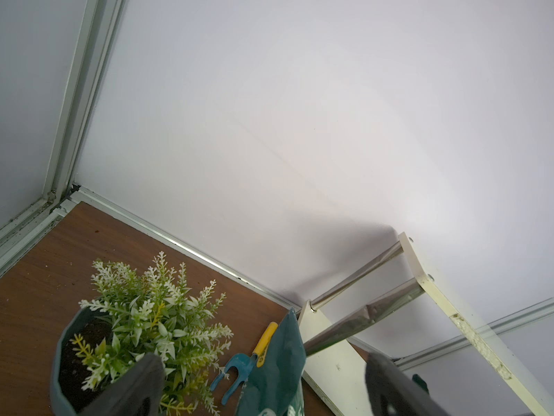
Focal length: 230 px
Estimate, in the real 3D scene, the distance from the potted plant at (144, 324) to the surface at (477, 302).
84.4 cm
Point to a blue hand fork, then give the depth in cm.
(241, 363), 41.3 cm
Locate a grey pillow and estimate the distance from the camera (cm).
not in view
